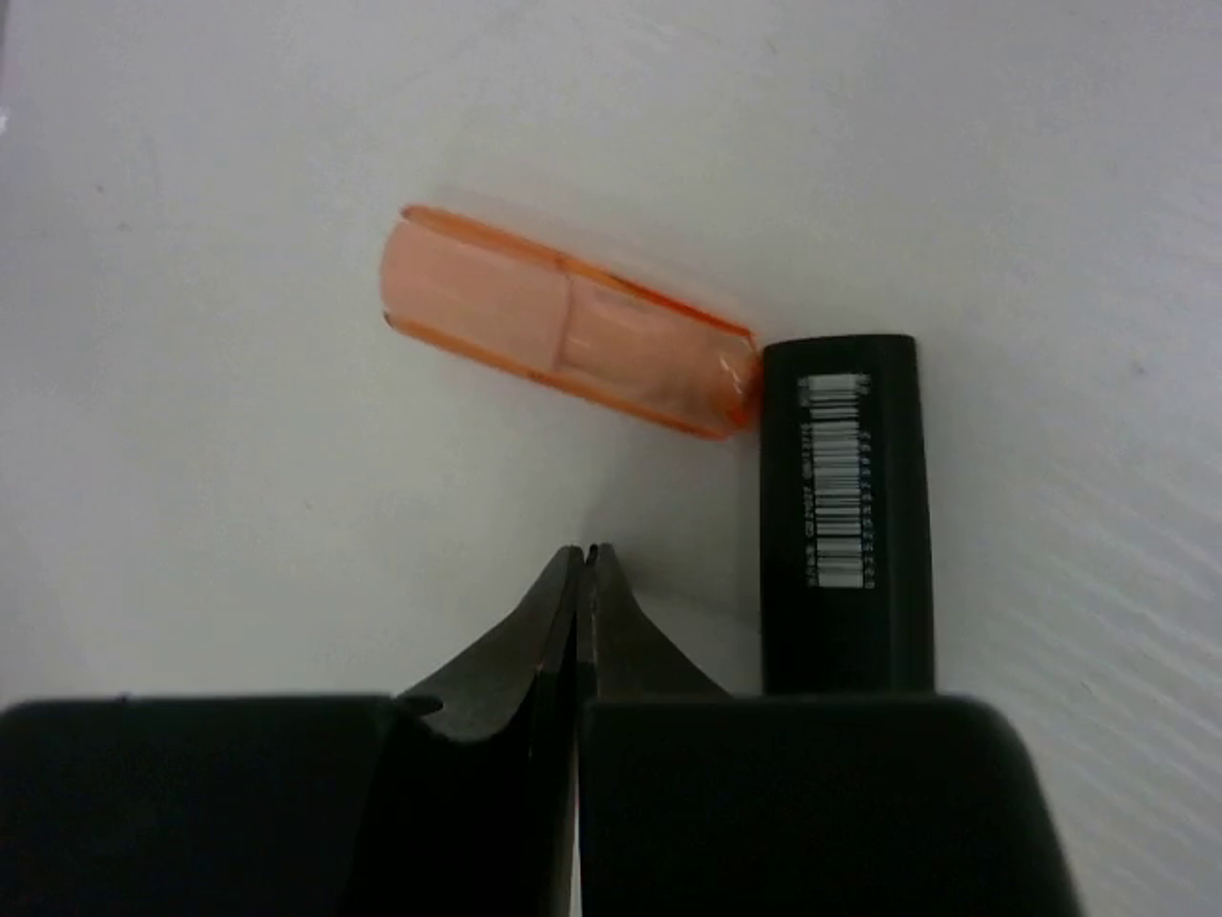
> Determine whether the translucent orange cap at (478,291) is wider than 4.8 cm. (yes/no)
No.
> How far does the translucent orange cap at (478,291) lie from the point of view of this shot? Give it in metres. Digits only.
0.144
